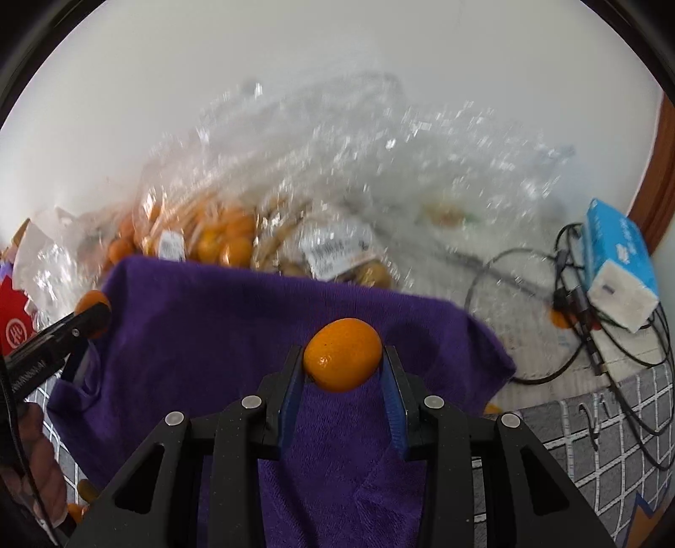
Prompt: For the log: distance between the spot at (285, 132) and the spot at (421, 432) (m)? A rough figure will do. Return JSON.
Response: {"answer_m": 0.24}

Prompt: The spot at (422, 434) and the spot at (476, 243): which one is nearer to the camera? Return JSON.
Response: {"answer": "spot at (422, 434)"}

Prompt: How far does the spot at (476, 243) sit from the spot at (204, 259) (m)? A rough figure will do. Return JSON.
Response: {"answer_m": 0.24}

